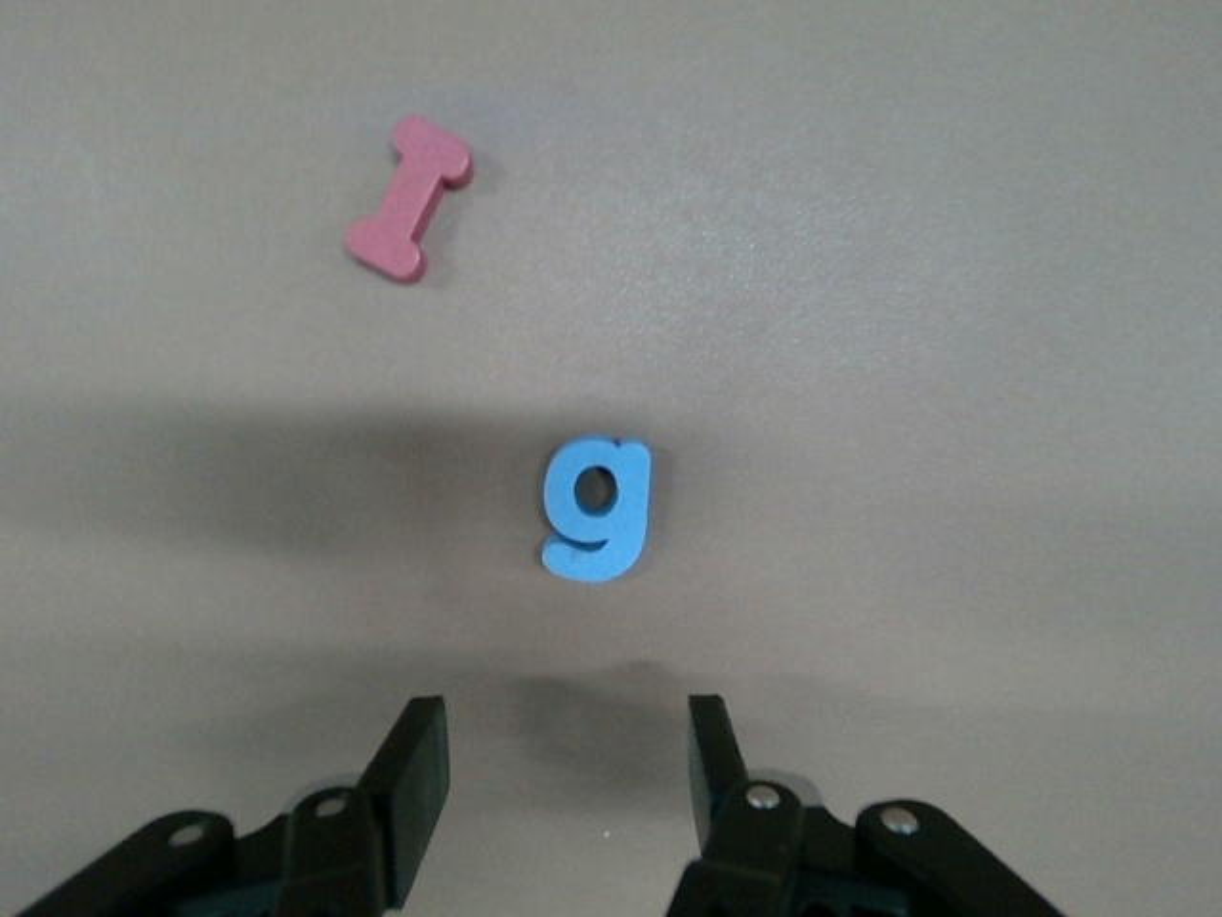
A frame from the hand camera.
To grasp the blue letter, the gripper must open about 0.022 m.
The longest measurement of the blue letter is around 0.032 m.
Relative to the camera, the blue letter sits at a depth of 0.168 m.
